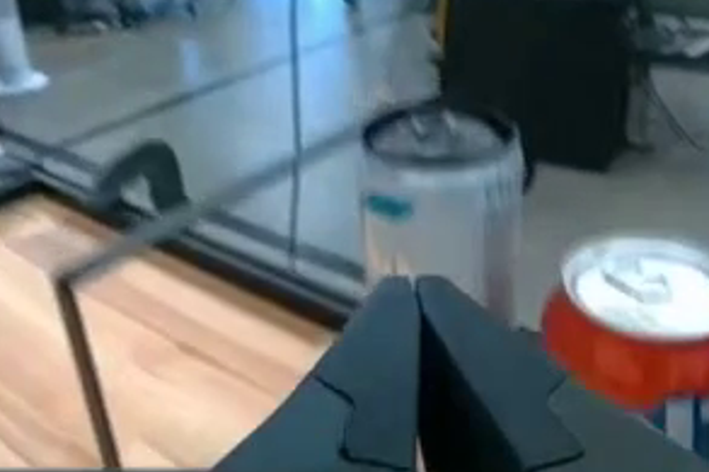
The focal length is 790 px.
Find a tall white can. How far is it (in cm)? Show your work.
Location: (441, 146)
Edge pixels: (363, 205), (518, 215)
Apparent span = √((518 − 363)² + (215 − 205)²) = 155 px
True span ≈ 5.3 cm
Distance from the camera = focal length × true span / apparent span = 790 × 5.3 / 155 = 27.0 cm
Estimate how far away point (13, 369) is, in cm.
48.9
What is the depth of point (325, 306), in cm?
50.7
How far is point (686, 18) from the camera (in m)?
2.52
